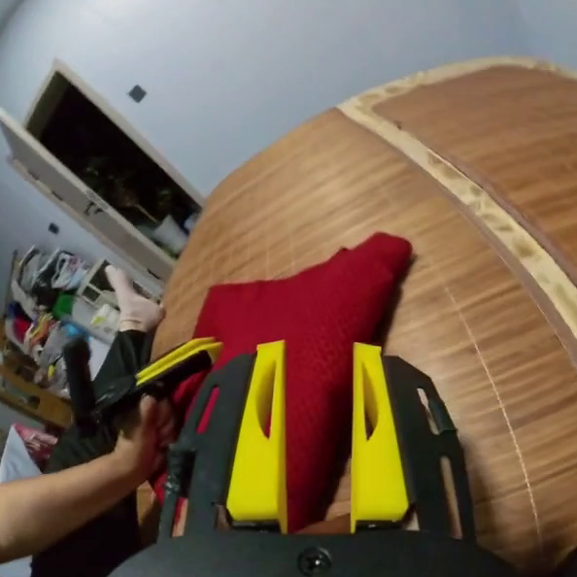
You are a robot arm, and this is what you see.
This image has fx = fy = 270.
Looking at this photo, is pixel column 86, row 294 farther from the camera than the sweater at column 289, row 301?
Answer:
yes
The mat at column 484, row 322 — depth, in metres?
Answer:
Roughly 0.209 m.
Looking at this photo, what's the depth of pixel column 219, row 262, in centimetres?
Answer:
Its depth is about 68.9 cm.
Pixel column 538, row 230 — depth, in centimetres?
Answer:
Pixel column 538, row 230 sits about 22.3 cm away.
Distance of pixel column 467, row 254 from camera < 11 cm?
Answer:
no
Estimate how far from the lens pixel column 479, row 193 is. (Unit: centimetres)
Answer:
Approximately 31.4 cm.
